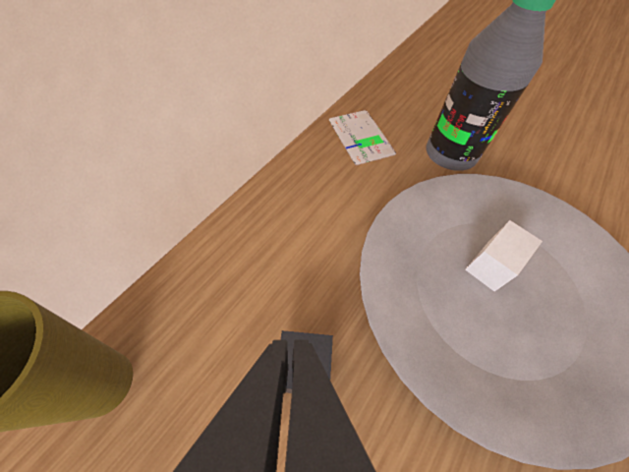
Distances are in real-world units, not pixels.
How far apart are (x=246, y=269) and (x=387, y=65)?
1.255 ft

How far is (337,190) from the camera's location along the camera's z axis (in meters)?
0.34

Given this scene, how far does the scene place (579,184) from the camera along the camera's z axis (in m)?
0.35

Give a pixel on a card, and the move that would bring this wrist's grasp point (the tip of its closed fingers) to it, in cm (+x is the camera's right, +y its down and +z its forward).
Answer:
(362, 137), offset (7.0, -17.8, 23.7)

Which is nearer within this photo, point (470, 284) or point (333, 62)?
point (470, 284)

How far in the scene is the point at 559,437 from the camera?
20.8 centimetres

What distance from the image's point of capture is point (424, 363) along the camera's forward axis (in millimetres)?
233

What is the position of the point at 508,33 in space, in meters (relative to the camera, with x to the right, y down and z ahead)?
(0.155, -0.162, 0.245)

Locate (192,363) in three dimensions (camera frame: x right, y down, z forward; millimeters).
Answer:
(-97, 101, 242)

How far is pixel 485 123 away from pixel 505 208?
0.09 meters

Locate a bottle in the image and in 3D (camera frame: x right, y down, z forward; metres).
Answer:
[488, 84], at (0.152, -0.133, 0.268)

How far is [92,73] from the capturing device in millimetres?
1715

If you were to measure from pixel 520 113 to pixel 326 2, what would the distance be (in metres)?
2.37

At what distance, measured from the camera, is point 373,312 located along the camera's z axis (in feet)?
0.81

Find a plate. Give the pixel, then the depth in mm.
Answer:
(514, 339), 252 mm

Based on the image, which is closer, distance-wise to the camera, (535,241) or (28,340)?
(28,340)

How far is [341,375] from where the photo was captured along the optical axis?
24.0 centimetres

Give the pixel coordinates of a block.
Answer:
(503, 256)

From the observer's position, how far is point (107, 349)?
0.21 meters

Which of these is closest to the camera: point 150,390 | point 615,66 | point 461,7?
point 150,390

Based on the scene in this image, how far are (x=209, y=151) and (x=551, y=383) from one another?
144.4cm

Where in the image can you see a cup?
(54, 368)
